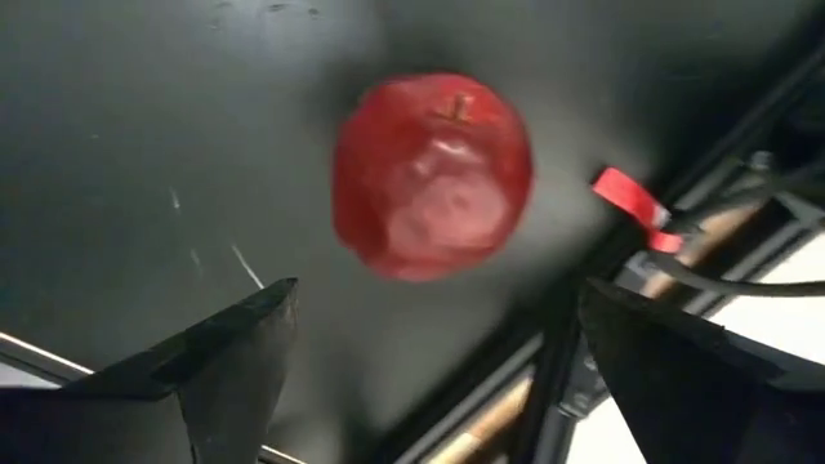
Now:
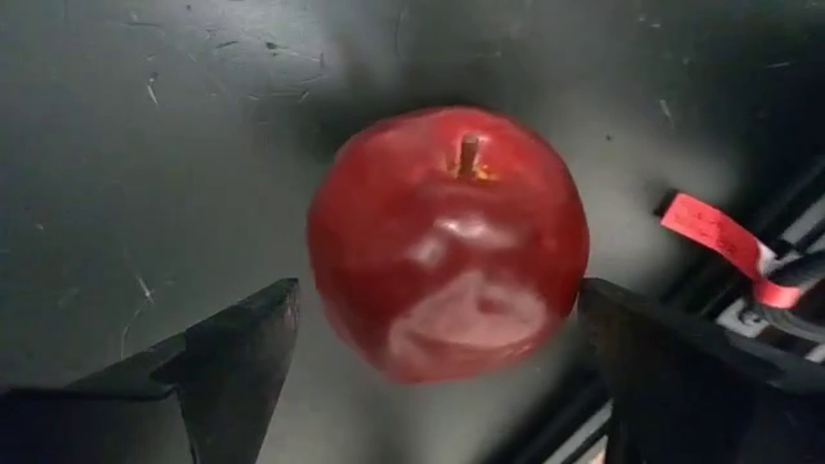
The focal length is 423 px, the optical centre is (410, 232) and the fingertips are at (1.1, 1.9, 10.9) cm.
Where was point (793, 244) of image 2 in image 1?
[684, 210]
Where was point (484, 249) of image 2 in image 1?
[464, 162]
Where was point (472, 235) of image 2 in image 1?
[457, 152]
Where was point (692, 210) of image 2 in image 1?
[617, 181]
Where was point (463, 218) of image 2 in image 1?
[450, 147]
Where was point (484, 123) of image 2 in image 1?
[470, 86]
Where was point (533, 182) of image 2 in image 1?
[502, 126]
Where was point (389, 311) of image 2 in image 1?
[395, 203]
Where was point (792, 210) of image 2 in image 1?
[688, 185]
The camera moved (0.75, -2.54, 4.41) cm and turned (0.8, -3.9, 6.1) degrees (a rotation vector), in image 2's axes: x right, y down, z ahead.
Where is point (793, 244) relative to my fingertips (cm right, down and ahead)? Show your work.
Same point in image 1: (684, 210)
Lens distortion: small
Corrected for the turn = (684, 210) rotated by (-0.8, 3.9, -6.1) degrees = (723, 183)
Parallax in x = 723 - 793 = -70 px
Pixels from centre = 723 - 410 = 313 px
Depth = (focal length * move right - pixels from centre * move ahead) / parallax = (423 * 0.75 - 313 * 4.41) / (-70) = (317.25 - 1380.33) / (-70) = -1063.08 / (-70) = 15.2 cm
Right of the camera ~ 14.0 cm
Down from the camera ~ 0.4 cm
Offset = (right, down, depth) - fingertips = (14.0, 0.4, 15.2) - (1.1, 1.9, 10.9) = (12.9, -1.5, 4.3) cm
Between the fingers? no
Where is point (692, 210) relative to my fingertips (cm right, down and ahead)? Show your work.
Same point in image 1: (617, 181)
Lens distortion: small
Corrected for the turn = (617, 181) rotated by (-0.8, 3.9, -6.1) degrees = (647, 161)
Parallax in y = 161 - 210 = -49 px
Pixels from centre = 161 - 232 = -71 px
Depth = (focal length * move down - pixels from centre * move ahead) / parallax = (423 * (-2.54) - (-71) * 4.41) / (-49) = (-1074.42 - (-313.11)) / (-49) = -761.31 / (-49) = 15.5 cm
Right of the camera = (x - centre x) * depth / focal length = (692 - 410) * 15.5 / 423 = 10.3 cm
Down from the camera = (y - centre y) * depth / focal length = (210 - 232) * 15.5 / 423 = -0.8 cm
Offset = (right, down, depth) - fingertips = (10.3, -0.8, 15.5) - (1.1, 1.9, 10.9) = (9.2, -2.7, 4.6) cm
Between the fingers? no
